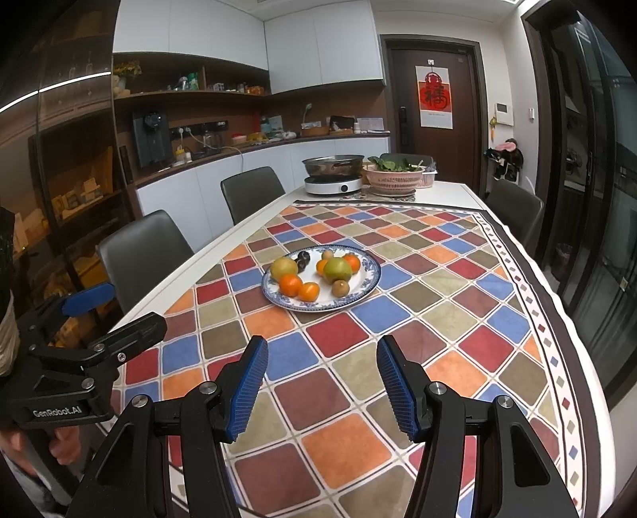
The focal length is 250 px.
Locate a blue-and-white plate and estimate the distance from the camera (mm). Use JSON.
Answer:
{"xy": [368, 279], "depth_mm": 418}

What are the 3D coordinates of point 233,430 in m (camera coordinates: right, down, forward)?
(-0.029, 0.051, 0.065)

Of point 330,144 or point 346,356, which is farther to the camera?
point 330,144

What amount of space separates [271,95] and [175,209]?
1561 mm

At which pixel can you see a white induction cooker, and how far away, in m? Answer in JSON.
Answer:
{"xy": [333, 173], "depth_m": 0.901}

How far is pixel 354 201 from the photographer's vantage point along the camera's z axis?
86.8 centimetres

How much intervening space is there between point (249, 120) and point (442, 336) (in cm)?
247.9

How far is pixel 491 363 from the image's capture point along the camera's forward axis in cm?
24.6

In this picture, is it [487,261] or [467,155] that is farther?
[467,155]

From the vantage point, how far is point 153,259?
2.609 feet

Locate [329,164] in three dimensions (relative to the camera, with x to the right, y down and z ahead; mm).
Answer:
(29, -420, 872)

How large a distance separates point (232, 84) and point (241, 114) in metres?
0.33

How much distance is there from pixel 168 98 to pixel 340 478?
1.82 meters

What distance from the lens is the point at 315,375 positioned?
27.7cm

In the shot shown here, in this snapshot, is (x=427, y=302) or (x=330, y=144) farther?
(x=330, y=144)

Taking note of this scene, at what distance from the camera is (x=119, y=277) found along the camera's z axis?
67.6 centimetres

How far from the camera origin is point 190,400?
0.222 feet

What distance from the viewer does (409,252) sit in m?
0.50

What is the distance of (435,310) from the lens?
13.66 inches

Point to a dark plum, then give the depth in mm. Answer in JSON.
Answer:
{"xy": [303, 257], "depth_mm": 491}
